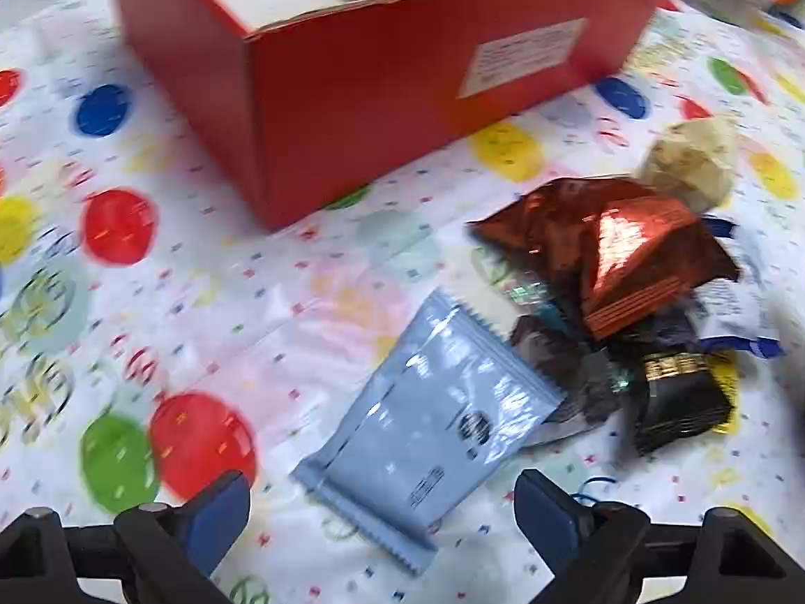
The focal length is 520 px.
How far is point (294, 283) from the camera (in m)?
0.219
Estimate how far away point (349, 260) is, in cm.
22.6
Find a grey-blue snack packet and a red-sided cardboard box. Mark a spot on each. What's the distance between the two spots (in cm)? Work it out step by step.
Grey-blue snack packet: pixel (452, 403), depth ≈ 17.8 cm
Red-sided cardboard box: pixel (309, 91), depth ≈ 16.0 cm
Offset across the image ≈ 11.6 cm
Depth offset = 17.8 − 16.0 = 1.8 cm
Distance = √(offset across the image² + depth offset²) = √(11.6² + 1.8²) = 11.7 cm
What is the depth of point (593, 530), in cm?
10.0
